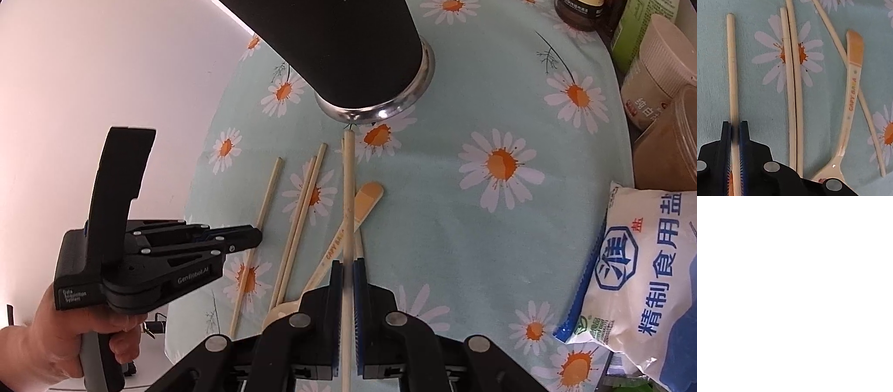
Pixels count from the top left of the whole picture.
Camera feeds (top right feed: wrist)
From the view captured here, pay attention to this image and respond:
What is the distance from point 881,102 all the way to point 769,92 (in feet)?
0.366

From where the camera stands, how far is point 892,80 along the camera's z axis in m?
0.186

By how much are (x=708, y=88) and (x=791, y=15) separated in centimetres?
7.8

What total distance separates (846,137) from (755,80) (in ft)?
0.264

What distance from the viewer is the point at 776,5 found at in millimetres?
134

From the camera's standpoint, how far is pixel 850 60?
0.151 m

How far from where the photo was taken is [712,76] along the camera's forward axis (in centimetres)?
11.9

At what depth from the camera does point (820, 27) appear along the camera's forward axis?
0.150 m

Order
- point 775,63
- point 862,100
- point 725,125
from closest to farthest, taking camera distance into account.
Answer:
1. point 725,125
2. point 775,63
3. point 862,100

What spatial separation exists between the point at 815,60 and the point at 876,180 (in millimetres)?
141

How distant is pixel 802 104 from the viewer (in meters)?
0.145

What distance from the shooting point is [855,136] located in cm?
16.9

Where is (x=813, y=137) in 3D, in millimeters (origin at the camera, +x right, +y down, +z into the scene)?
(15, 30, 151)

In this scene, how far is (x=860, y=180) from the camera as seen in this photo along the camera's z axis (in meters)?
0.177

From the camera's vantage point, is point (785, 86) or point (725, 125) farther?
point (785, 86)

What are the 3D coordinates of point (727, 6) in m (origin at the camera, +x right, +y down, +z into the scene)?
(-0.043, -0.062, 0.120)

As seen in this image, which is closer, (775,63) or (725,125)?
(725,125)
